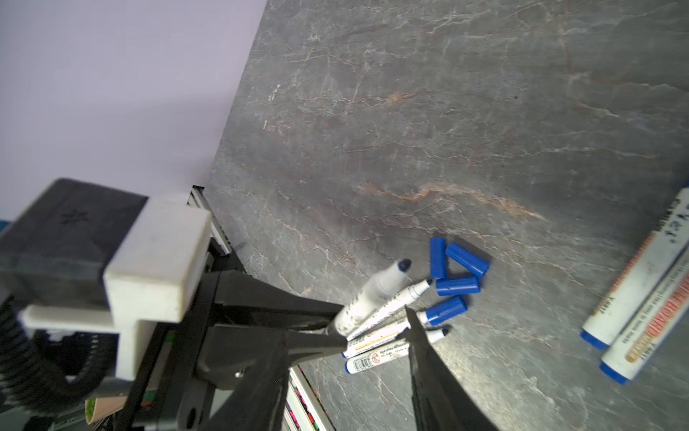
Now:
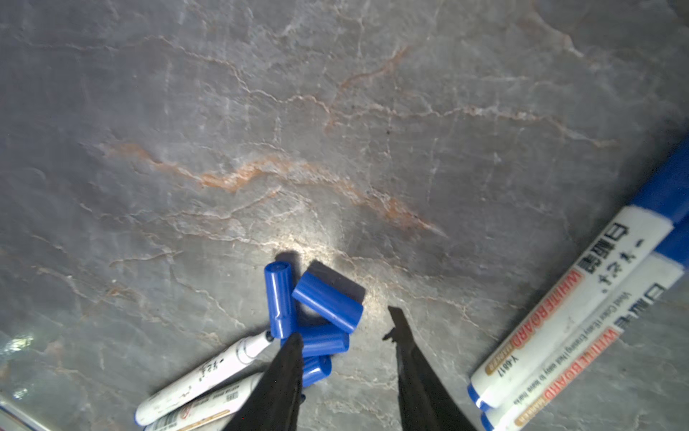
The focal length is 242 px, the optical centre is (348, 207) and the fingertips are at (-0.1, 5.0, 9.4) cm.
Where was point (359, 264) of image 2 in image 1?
[487, 239]
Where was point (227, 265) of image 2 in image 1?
[407, 242]
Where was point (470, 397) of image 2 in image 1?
[584, 339]
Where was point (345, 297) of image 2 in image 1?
[478, 258]
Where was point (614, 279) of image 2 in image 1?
[678, 232]
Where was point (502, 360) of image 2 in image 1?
[603, 303]
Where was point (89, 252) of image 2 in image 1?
[340, 237]
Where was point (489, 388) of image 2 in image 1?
[596, 325]
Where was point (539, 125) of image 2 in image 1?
[599, 152]
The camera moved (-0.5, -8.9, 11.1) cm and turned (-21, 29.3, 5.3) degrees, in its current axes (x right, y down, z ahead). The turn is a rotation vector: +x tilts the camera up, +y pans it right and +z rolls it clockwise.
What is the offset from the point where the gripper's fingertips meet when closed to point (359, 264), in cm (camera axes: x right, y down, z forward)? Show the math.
Match in image 1: (487, 239)
Lens distortion: small
Corrected for the turn = (487, 239) rotated by (21, -29.3, -5.3) degrees = (349, 143)
Parallax in y = 143 - 264 = -121 px
Pixels from centre = 143 - 207 = -64 px
Depth = (focal length * move down - pixels from centre * move ahead) / parallax = (242 * (-8.9) - (-64) * 11.1) / (-121) = (-2153.8 - (-710.4)) / (-121) = -1443.4 / (-121) = 11.9 cm
Right of the camera ~ 0.5 cm
Down from the camera ~ 2.6 cm
From the fingertips = (right, down, depth) - fingertips = (0.5, 2.6, 11.9) - (-0.1, 5.0, 9.4) = (0.6, -2.4, 2.5) cm
Is that point where the fingertips would close? no
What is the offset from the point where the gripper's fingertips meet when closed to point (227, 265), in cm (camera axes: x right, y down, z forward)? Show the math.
Match in image 1: (407, 242)
Lens distortion: small
Corrected for the turn = (407, 242) rotated by (21, -29.3, -5.3) degrees = (278, 150)
Parallax in y = 150 - 265 = -115 px
Pixels from centre = 150 - 207 = -57 px
Depth = (focal length * move down - pixels from centre * move ahead) / parallax = (242 * (-8.9) - (-57) * 11.1) / (-115) = (-2153.8 - (-632.7)) / (-115) = -1521.1 / (-115) = 13.2 cm
Right of the camera ~ -6.6 cm
Down from the camera ~ 3.0 cm
From the fingertips = (right, down, depth) - fingertips = (-6.6, 3.0, 13.2) - (-0.1, 5.0, 9.4) = (-6.5, -2.0, 3.8) cm
Is that point where the fingertips would close? no
